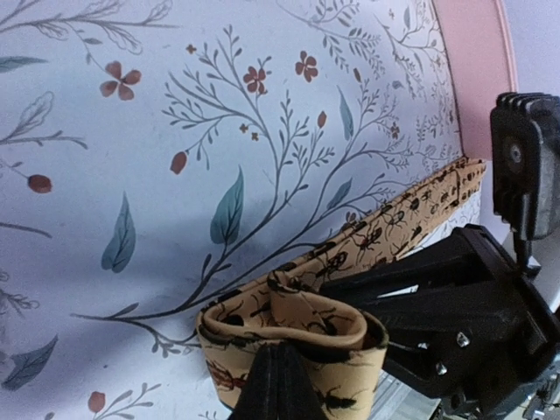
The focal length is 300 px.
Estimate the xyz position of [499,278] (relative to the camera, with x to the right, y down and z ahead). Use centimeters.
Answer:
(9.8, 3.2, 10.5)

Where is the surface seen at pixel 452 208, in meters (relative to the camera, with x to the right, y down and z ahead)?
(0.213, 0.004, 0.320)

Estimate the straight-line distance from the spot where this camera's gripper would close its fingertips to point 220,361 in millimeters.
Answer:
22

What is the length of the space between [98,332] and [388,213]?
7.44 inches

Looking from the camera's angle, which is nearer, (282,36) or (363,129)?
(282,36)

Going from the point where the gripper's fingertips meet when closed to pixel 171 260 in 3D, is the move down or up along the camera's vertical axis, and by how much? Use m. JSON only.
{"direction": "up", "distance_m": 0.032}

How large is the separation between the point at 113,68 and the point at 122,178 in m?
0.037

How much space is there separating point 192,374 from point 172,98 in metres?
0.115

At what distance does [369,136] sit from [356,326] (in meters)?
0.134

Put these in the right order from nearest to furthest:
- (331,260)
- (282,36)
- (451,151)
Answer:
(282,36) < (331,260) < (451,151)

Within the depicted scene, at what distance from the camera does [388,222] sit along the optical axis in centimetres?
20.3

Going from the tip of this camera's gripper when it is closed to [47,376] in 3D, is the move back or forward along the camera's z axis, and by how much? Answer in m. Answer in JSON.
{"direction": "back", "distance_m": 0.021}

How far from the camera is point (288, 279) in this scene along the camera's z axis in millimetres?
138

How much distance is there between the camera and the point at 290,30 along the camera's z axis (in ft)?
0.431

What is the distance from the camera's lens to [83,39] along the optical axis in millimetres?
72

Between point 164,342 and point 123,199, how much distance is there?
0.059 meters

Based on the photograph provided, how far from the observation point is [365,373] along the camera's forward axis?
83 millimetres

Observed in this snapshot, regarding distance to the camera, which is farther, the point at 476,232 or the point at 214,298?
the point at 476,232

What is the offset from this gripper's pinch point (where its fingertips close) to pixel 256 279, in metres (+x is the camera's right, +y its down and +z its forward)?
(-0.010, -0.018, 0.040)

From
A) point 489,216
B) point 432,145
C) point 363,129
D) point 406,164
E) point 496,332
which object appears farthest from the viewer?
point 489,216

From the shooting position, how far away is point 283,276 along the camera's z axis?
0.453ft

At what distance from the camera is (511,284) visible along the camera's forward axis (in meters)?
0.101

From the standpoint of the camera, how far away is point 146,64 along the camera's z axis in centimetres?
8.9

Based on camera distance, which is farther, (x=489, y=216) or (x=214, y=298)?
(x=489, y=216)

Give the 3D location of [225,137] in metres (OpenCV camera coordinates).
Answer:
(-0.021, -0.027, 0.115)

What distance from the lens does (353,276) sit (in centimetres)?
13.0

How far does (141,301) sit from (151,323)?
0.034ft
